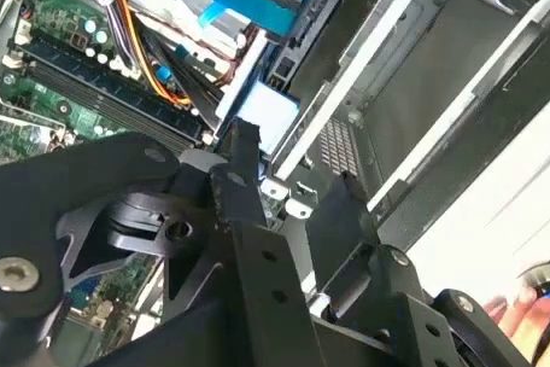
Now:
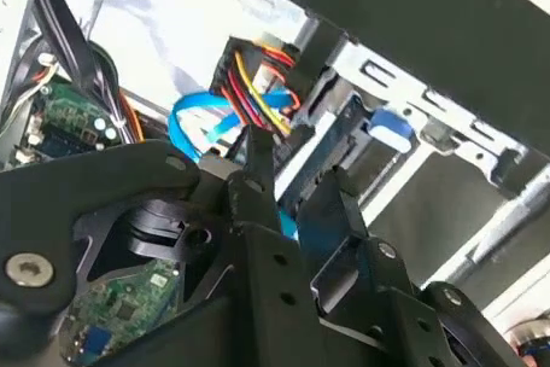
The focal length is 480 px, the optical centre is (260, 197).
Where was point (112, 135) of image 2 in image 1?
[103, 39]
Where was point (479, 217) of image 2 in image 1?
[487, 56]
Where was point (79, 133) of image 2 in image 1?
[68, 39]
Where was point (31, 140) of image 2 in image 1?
[19, 41]
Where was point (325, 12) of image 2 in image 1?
out of view
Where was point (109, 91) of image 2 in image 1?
out of view
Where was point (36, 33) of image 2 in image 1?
out of view
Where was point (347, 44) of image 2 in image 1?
out of view
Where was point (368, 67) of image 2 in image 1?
out of view
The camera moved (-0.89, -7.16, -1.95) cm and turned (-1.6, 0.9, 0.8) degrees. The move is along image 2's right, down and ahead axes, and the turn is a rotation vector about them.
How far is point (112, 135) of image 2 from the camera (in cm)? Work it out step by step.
In image 1: (103, 39)
Lens distortion: small
With the camera's turn undone = (103, 39) rotated by (1.6, -0.9, -0.8) degrees = (91, 25)
Shift in y = 25 − 135 = -110 px
Pixels from centre = 25 − 197 = -172 px
Depth = (focal length × move down − pixels from centre × move ahead) / shift = (480 × (-7.16) − (-172) × (-1.95)) / (-110) = (-3436.8 − 335.4) / (-110) = -3772.2 / (-110) = 34.3 cm
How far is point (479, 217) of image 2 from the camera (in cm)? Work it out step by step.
In image 1: (487, 56)
Lens distortion: small
With the camera's turn undone = (487, 56) rotated by (1.6, -0.9, -0.8) degrees = (478, 39)
Shift in y = 39 − 217 = -178 px
Pixels from centre = 39 − 197 = -158 px
Depth = (focal length × move down − pixels from centre × move ahead) / shift = (480 × (-7.16) − (-158) × (-1.95)) / (-178) = (-3436.8 − 308.1) / (-178) = -3744.9 / (-178) = 21.0 cm
